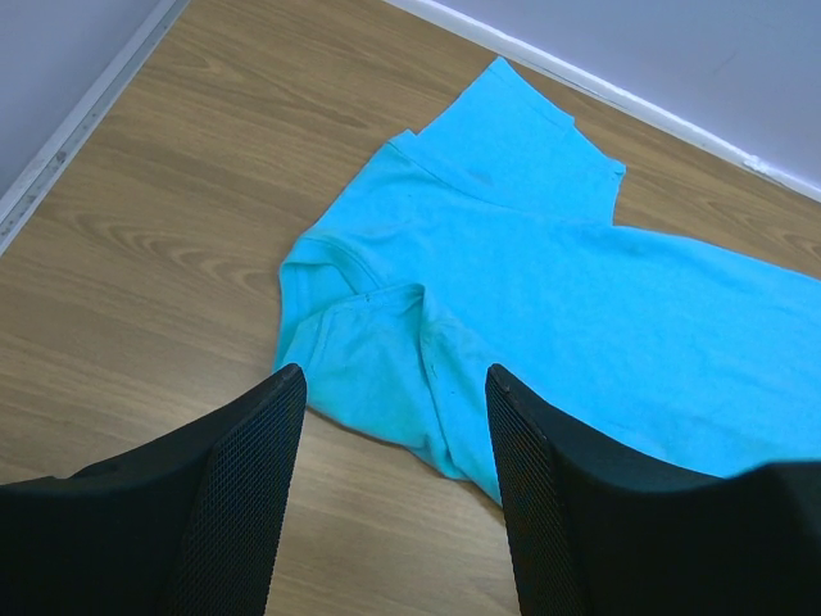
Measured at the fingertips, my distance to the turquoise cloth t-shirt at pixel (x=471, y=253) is 26.7 centimeters.
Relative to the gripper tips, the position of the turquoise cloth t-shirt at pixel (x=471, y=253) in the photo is higher.
